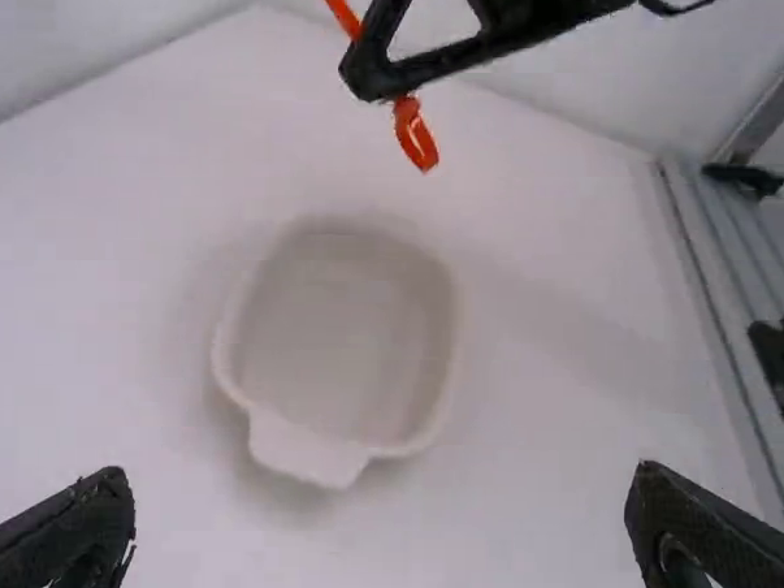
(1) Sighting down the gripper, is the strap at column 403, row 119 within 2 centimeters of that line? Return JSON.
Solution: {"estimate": false}
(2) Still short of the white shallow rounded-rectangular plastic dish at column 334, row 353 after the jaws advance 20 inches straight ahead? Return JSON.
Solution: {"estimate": false}
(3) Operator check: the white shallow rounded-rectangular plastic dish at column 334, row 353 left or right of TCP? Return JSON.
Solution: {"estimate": "left"}
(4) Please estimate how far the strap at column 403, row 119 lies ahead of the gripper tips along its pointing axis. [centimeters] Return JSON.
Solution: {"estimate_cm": 14.1}
